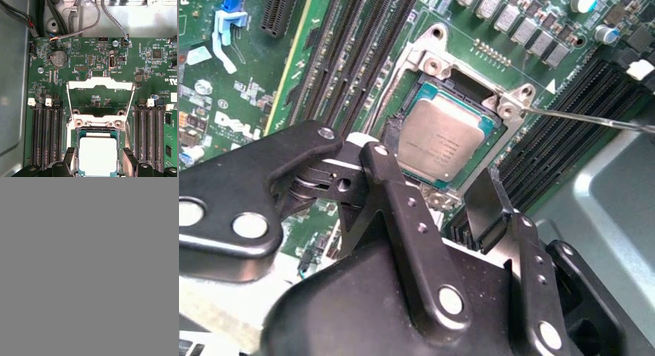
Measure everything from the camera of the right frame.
- depth to the cpu at pixel 440,140: 162 millimetres.
- depth to the surface at 440,18: 136 millimetres.
- depth to the surface at 433,18: 136 millimetres.
- depth to the surface at 399,71: 148 millimetres.
